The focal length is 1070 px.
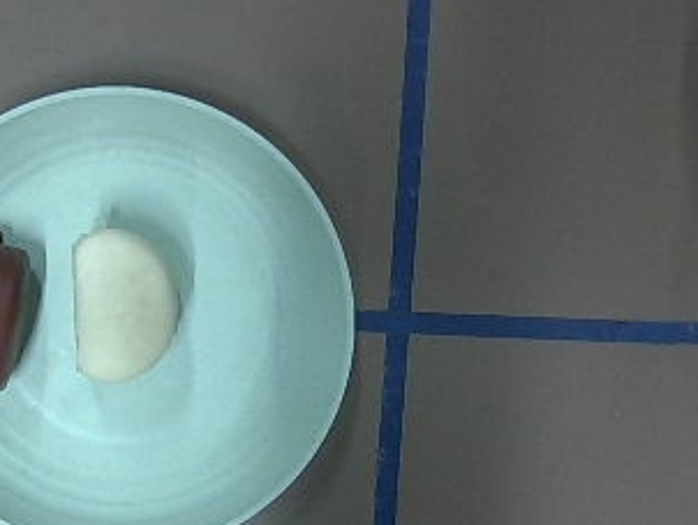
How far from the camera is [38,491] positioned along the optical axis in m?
0.456

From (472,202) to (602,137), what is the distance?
0.062 meters

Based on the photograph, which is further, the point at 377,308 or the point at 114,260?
the point at 377,308

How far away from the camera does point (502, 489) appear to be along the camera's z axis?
49.5 cm

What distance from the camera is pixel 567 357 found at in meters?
0.494

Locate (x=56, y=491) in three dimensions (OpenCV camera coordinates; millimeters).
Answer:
(-129, 102, 459)

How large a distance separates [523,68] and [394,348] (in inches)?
5.27

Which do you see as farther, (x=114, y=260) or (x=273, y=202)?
(x=273, y=202)

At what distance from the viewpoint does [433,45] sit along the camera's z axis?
0.476 m

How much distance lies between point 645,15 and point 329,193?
15.6cm

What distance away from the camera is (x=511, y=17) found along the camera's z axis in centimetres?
47.9

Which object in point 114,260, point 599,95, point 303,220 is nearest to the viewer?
point 114,260

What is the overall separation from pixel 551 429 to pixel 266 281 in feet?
0.478

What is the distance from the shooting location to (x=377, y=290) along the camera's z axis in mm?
481

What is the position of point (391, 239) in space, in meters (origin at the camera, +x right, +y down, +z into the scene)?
(0.018, -0.010, 0.480)

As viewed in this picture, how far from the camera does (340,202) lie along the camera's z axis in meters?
0.475

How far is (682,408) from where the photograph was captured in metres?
0.503

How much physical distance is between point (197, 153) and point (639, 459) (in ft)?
0.795

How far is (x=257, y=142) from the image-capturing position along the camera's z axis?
44.2cm

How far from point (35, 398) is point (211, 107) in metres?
0.150

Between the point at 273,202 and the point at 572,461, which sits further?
the point at 572,461

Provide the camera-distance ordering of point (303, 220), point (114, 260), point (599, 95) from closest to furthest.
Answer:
1. point (114, 260)
2. point (303, 220)
3. point (599, 95)

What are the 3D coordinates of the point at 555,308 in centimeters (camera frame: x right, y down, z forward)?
(9.1, 2.1, 49.2)
